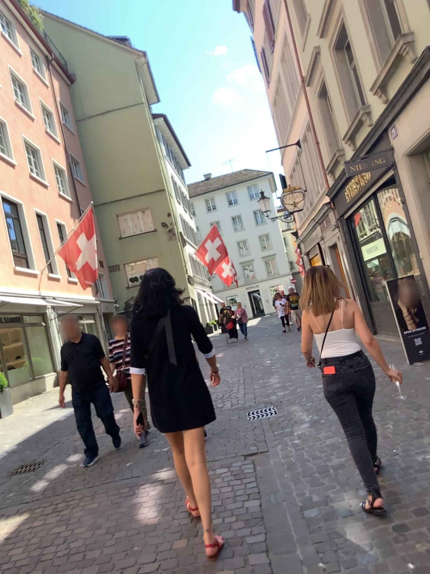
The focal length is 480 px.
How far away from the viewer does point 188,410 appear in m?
2.84

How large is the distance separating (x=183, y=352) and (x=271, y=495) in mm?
1329

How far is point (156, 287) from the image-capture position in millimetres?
2926

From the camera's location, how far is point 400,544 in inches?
94.1

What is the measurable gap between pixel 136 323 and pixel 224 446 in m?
2.30

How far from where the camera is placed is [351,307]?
3.07 m

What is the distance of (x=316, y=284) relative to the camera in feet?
10.1

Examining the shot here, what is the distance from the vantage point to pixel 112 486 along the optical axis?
428 cm

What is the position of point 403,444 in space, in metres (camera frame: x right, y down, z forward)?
(1.48, 1.26, 3.77)

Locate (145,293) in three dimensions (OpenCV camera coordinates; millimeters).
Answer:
(-435, 52, 2943)

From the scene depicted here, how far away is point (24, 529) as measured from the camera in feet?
11.9

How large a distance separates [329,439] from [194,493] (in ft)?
6.17

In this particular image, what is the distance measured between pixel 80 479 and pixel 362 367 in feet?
10.3

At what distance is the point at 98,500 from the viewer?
399cm

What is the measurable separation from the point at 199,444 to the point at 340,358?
3.40ft

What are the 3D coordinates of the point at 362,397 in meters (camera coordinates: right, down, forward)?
(0.92, 0.70, 2.98)

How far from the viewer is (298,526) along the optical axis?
2.85 m
